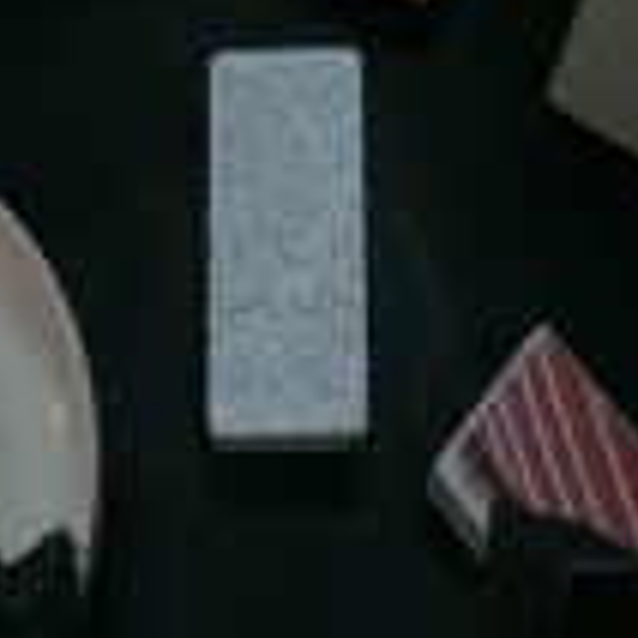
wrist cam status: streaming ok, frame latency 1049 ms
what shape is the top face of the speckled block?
It's a long rectangle with slightly rounded corners.
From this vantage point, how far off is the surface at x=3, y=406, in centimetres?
The surface at x=3, y=406 has a depth from the camera of 19.7 cm.
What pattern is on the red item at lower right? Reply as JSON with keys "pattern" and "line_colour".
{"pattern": "diagonal stripes", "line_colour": "white"}
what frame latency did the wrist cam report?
The wrist cam reported a frame latency of 1049 ms.
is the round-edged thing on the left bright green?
No, the round-edged thing on the left is off-white, not green.
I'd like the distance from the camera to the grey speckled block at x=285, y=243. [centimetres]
The grey speckled block at x=285, y=243 has a depth from the camera of 19.9 cm.
